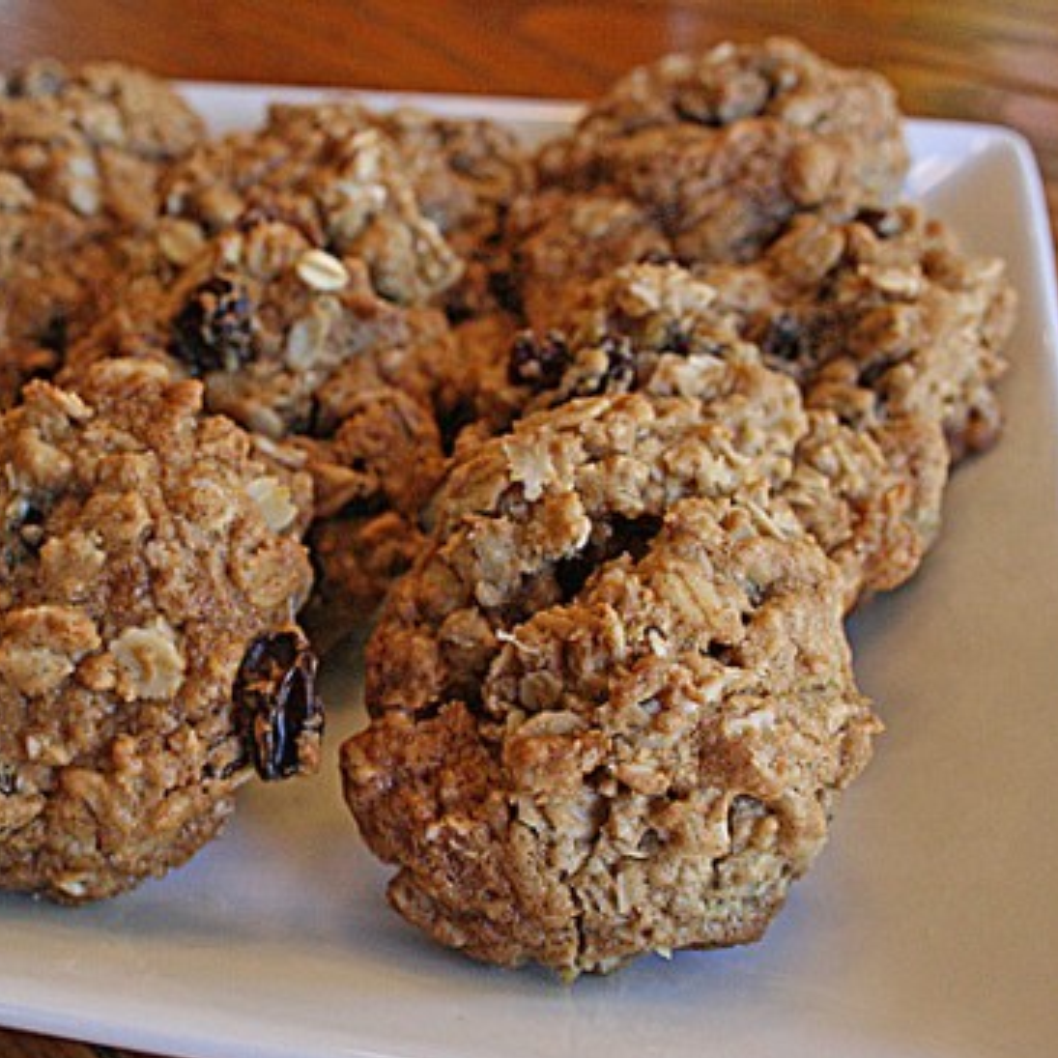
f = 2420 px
Prompt: Estimate the physical length of the raisin at (276,705) from the picture.
Response: 0.6 inches.

Prompt: How far off is the raisin at (276,705) from the cookie with dark raisins at (30,636)?
1. 1.1 inches 2. 0.5 inches
Response: 1.

Prompt: Determine the physical width of the raisin at (276,705).
Response: 0.4 inches.

